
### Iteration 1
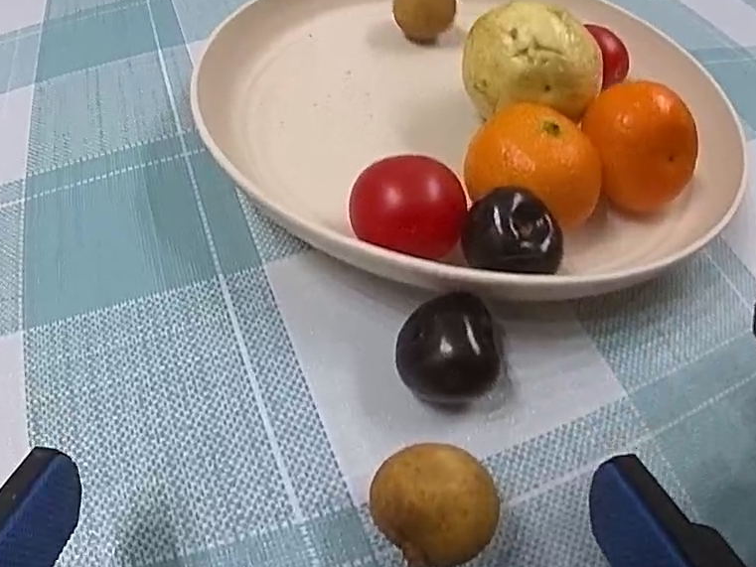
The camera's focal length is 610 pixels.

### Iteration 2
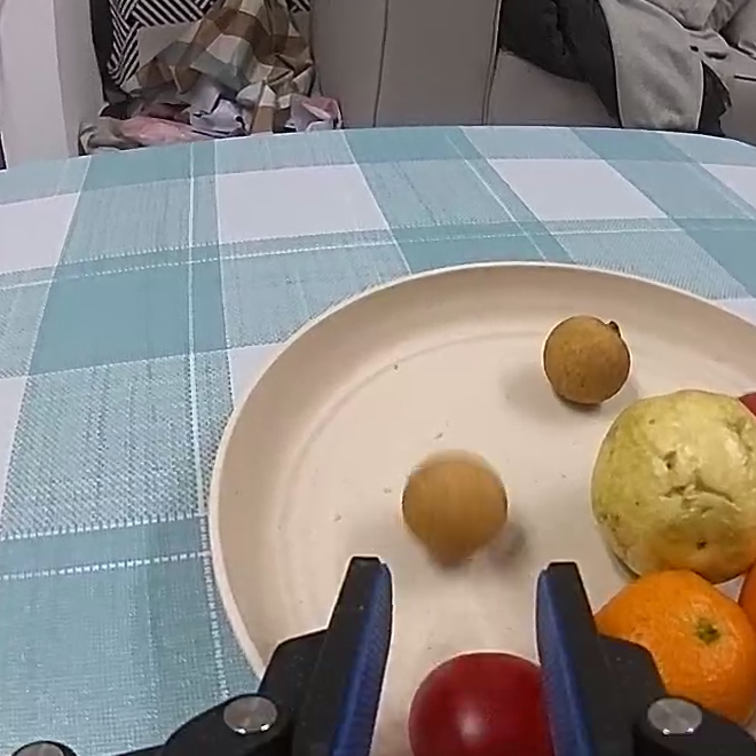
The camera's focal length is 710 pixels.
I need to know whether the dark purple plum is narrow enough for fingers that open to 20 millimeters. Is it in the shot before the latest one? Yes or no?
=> no
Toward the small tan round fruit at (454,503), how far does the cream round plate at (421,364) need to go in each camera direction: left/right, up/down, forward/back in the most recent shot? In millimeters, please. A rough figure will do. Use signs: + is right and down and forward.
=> 13, 43, -76
